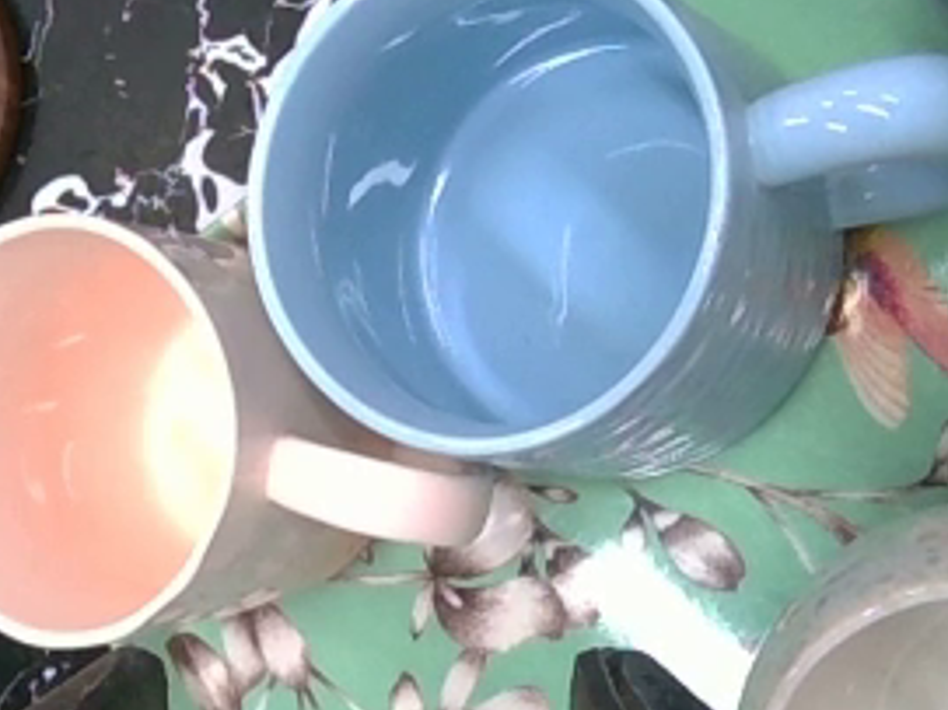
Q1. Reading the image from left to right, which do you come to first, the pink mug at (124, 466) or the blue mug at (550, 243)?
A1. The pink mug.

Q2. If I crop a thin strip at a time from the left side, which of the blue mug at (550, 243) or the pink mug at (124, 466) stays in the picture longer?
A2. The blue mug.

